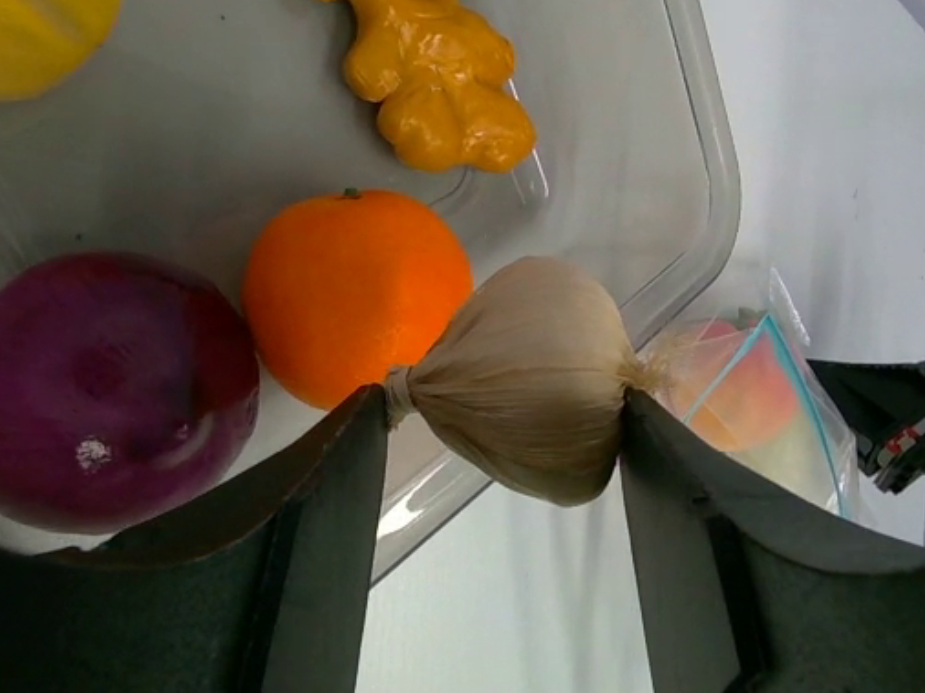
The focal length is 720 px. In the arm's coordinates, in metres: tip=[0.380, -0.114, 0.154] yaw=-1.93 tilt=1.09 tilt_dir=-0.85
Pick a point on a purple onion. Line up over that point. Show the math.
Purple onion: at (95, 388)
Spot straight below the gripper: (507, 404)
Offset right in the image ≈ -0.059 m
Offset up in the image ≈ 0.000 m
Image right, in the arm's axes = (cos(yaw), sin(yaw)) = (cos(-1.93), sin(-1.93)) = (-0.352, -0.936)
Image up, in the arm's axes = (-sin(yaw), cos(yaw)) = (0.936, -0.352)
Move = offset right · image right + offset up · image up = -0.059 · (-0.352, -0.936) + 0.000 · (0.936, -0.352) = (0.021, 0.055) m
New position = tip + move = (0.380, -0.114) + (0.021, 0.055) = (0.401, -0.059) m
Distance to move = √(0.021² + 0.055²) = 0.059 m
Lined up before moving (within 0.02 m)? 0.059 ≥ 0.02, so no
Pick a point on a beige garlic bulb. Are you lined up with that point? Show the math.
Beige garlic bulb: at (523, 370)
Spot straight below the gripper: (507, 404)
Offset right in the image ≈ -0.012 m (as if seen from straight overhead; perspective puts the point's pixel right of the landing spot)
Offset up in the image ≈ 0.008 m
Image right, in the arm's axes = (cos(yaw), sin(yaw)) = (cos(-1.93), sin(-1.93)) = (-0.352, -0.936)
Image up, in the arm's axes = (-sin(yaw), cos(yaw)) = (0.936, -0.352)
Move = offset right · image right + offset up · image up = -0.012 · (-0.352, -0.936) + 0.008 · (0.936, -0.352) = (0.012, 0.008) m
New position = tip + move = (0.380, -0.114) + (0.012, 0.008) = (0.392, -0.106) m
Distance to move = √(0.012² + 0.008²) = 0.014 m
Lined up (within 0.02 m)? 0.014 < 0.02, so yes
